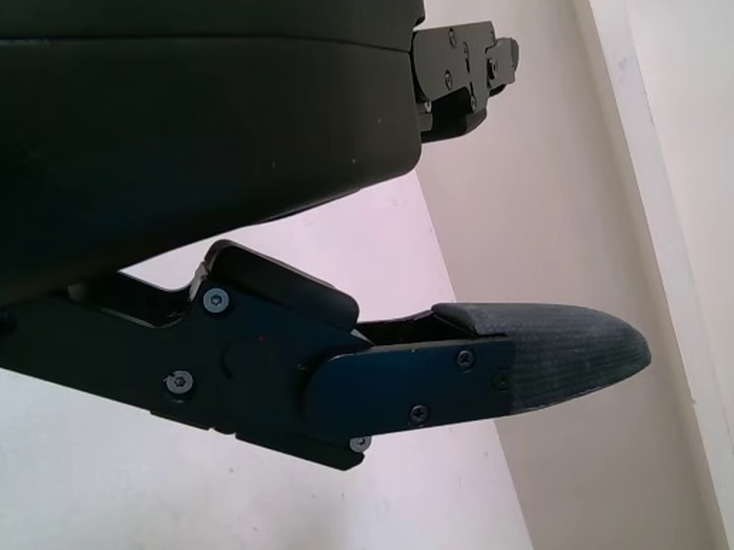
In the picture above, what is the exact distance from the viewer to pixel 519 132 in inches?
17.67

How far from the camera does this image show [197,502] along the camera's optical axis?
0.208 meters

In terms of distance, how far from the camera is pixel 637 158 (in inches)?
15.22

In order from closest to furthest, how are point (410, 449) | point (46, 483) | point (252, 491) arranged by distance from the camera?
point (46, 483) → point (252, 491) → point (410, 449)

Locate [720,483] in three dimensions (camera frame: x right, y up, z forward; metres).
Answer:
(0.282, -0.167, 0.434)

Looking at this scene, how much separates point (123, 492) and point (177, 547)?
31mm

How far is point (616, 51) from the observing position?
376mm

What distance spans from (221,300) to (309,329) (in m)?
0.013

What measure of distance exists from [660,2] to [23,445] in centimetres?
52.8

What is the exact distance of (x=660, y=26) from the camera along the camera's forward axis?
0.462 metres

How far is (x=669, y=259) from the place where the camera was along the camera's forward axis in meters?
0.397

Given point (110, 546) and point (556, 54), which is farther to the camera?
point (556, 54)

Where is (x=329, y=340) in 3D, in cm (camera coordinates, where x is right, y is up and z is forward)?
(-0.5, -0.9, 8.0)

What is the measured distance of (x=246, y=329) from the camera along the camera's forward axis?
7.6cm

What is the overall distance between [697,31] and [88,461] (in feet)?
1.712

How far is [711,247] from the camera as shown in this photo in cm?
48.9

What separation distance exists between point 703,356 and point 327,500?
0.300 metres

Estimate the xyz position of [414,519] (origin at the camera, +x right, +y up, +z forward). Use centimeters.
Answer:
(3.1, -15.8, 35.5)

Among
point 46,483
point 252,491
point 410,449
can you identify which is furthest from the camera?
point 410,449

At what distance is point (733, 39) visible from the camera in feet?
1.463

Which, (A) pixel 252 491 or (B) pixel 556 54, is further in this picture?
(B) pixel 556 54

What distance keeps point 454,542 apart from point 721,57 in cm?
43.7

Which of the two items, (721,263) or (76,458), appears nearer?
(76,458)
